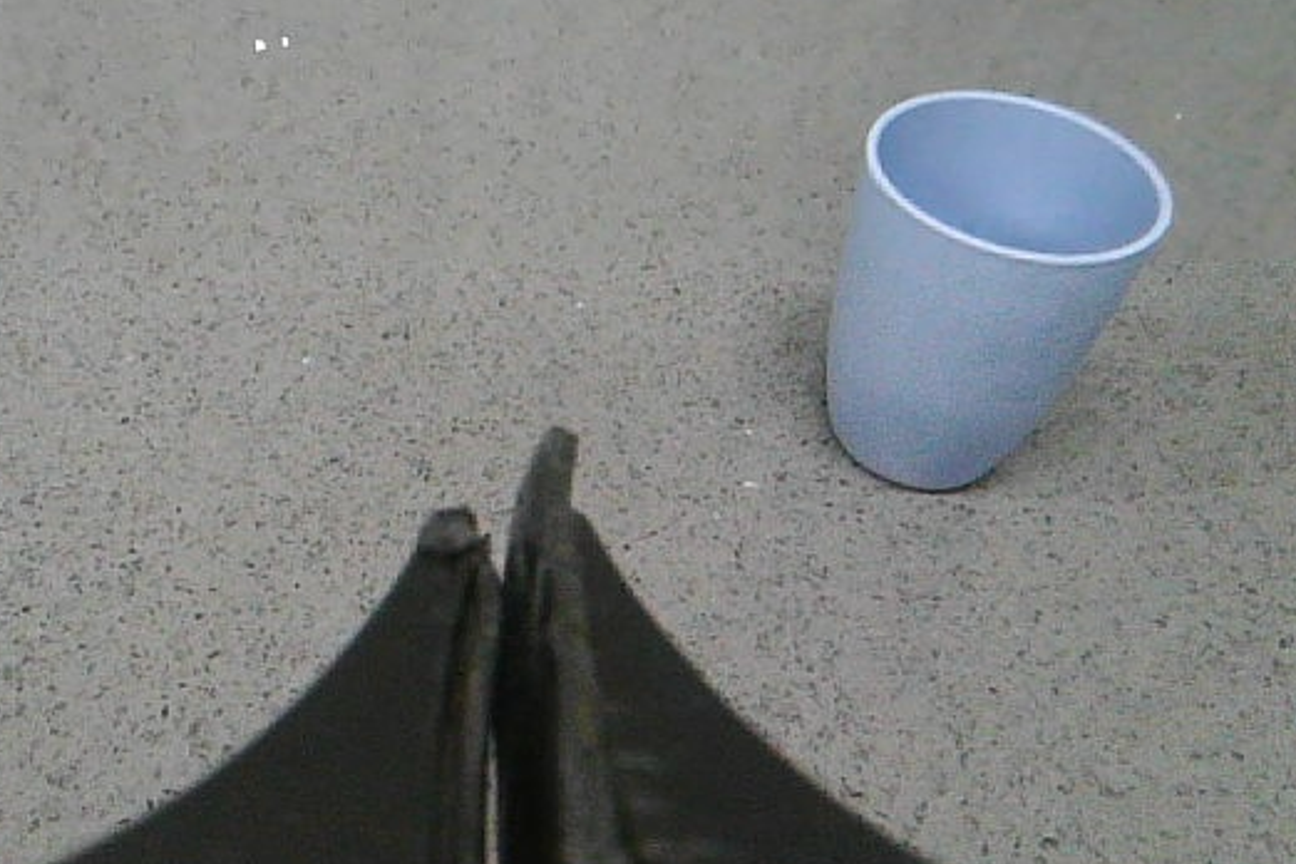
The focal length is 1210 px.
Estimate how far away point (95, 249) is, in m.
0.445
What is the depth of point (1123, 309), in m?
0.450
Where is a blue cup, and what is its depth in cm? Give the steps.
Pixel: (1006, 217)
Edge pixels: (846, 448), (1064, 110)
Apparent size = sqrt((1064 - 846)^2 + (448 - 110)^2) = 402 px
Real size ≈ 11.8 cm
Depth = focal length * real size / apparent size = 1210 * 11.8 / 402 = 35.5 cm
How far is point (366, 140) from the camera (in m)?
0.506
